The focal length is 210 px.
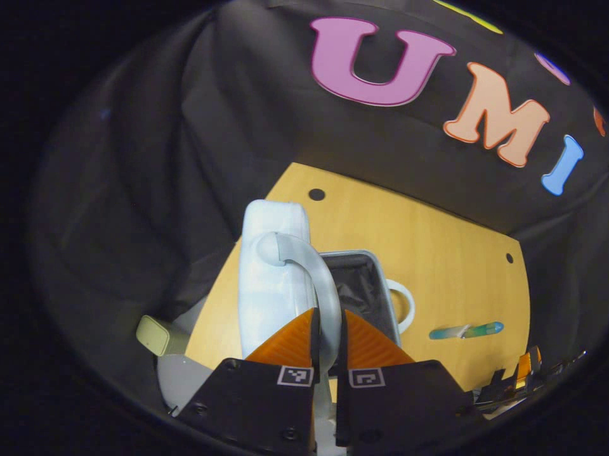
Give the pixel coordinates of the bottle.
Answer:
[484, 329]

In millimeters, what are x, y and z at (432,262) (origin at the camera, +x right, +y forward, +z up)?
(365, 490, -114)

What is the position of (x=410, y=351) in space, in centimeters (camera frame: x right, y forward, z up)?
(24.0, 34.8, -33.7)

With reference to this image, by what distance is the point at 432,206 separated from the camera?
23.81 inches

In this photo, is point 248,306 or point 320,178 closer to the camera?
point 248,306

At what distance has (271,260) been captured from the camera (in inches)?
7.00

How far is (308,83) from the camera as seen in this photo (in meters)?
0.379

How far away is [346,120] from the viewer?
0.454 meters

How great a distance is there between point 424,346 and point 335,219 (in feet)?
1.519

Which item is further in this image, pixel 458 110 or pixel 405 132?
pixel 405 132

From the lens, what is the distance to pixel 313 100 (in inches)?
16.65

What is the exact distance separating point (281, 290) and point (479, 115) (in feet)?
1.898

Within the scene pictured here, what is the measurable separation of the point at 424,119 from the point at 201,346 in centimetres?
82.9

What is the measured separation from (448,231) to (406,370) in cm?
65.8

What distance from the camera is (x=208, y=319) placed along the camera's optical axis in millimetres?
403

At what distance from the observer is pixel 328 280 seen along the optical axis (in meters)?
0.138

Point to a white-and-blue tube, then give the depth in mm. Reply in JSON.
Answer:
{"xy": [448, 331], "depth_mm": 323}

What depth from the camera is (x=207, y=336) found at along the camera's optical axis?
1.240 ft

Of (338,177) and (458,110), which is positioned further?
(338,177)

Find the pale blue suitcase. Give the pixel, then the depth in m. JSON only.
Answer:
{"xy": [271, 278], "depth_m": 0.171}
